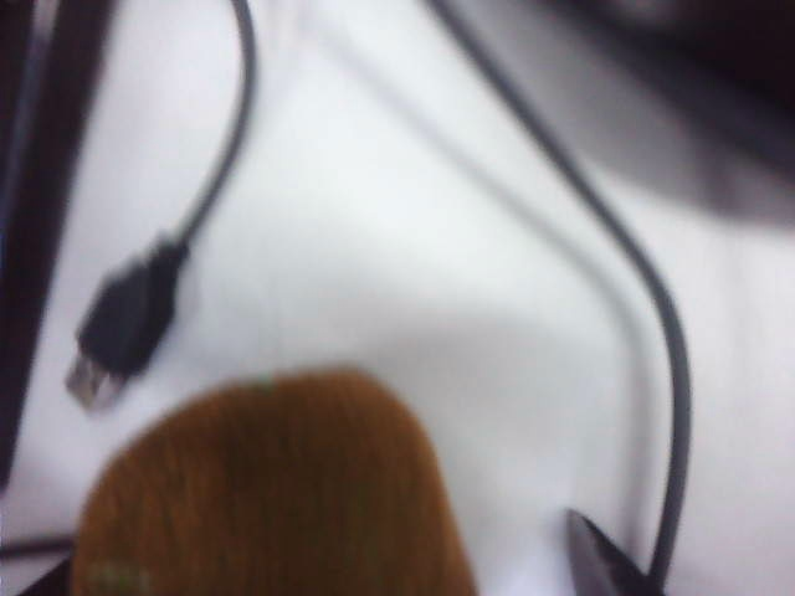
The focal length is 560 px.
the brown fuzzy kiwi at column 291, row 487 horizontal offset from tool tip:
Left 0.8 cm
Hand cam up/down from the gripper axis for the brown fuzzy kiwi at column 291, row 487:
Up
